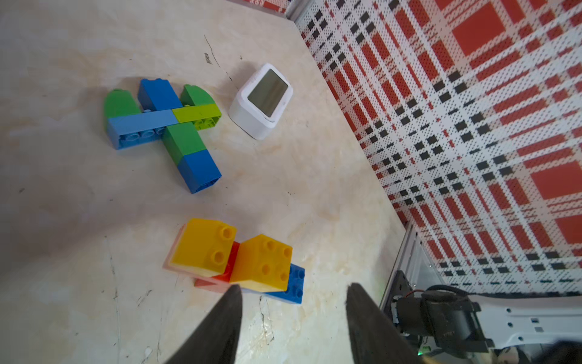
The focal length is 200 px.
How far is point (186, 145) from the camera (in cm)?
25.0
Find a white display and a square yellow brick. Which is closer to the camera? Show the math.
White display: pixel (261, 100), depth ≈ 34.3 cm
Square yellow brick: pixel (263, 257), depth ≈ 15.1 cm
Compare the depths: 15.1 < 34.3
Closer: square yellow brick
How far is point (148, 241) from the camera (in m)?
0.22
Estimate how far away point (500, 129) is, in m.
0.47
